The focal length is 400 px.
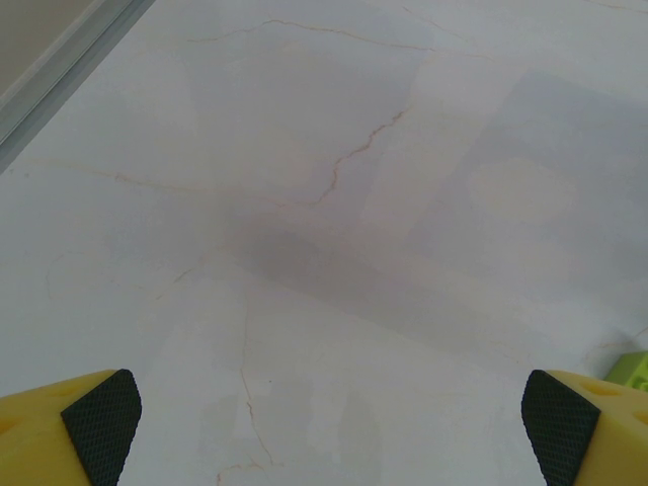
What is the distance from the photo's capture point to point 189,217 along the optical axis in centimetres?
23.7

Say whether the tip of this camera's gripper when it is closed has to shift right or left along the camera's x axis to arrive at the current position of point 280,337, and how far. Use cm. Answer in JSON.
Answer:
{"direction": "left", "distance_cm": 2.5}

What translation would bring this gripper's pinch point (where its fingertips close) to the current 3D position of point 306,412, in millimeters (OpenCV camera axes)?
(-11, 52, 109)

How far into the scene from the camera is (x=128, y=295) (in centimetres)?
21.6

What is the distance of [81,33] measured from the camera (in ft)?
0.948

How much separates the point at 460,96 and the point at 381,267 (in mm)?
151

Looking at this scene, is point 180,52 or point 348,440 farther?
point 180,52

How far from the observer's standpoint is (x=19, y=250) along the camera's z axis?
22.0cm

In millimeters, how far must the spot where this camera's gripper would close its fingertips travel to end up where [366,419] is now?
125

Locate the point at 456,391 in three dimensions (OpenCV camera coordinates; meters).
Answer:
(0.071, 0.080, 0.213)

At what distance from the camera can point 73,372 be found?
199 mm

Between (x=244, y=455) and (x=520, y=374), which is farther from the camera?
(x=520, y=374)

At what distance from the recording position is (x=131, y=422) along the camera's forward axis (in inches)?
3.62

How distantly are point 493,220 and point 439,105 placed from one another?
94mm

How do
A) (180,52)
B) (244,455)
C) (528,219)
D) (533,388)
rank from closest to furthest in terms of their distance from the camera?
(533,388), (244,455), (528,219), (180,52)

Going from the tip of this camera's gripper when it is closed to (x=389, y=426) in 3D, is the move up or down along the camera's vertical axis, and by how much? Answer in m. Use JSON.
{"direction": "down", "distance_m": 0.060}

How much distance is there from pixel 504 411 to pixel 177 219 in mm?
213

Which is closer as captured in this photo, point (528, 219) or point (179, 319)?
point (179, 319)

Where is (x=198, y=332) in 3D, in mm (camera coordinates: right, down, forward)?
(-67, 48, 212)

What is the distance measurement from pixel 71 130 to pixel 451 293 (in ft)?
0.846

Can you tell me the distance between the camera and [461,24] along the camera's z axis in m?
0.323

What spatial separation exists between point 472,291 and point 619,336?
0.091m

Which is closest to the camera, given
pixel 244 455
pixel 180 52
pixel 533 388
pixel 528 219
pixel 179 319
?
pixel 533 388

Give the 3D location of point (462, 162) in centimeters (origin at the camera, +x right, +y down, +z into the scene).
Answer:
(9.4, -5.4, 27.0)

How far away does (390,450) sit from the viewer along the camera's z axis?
200 mm

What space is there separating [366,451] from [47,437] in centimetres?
16.5

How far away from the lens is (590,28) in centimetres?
33.6
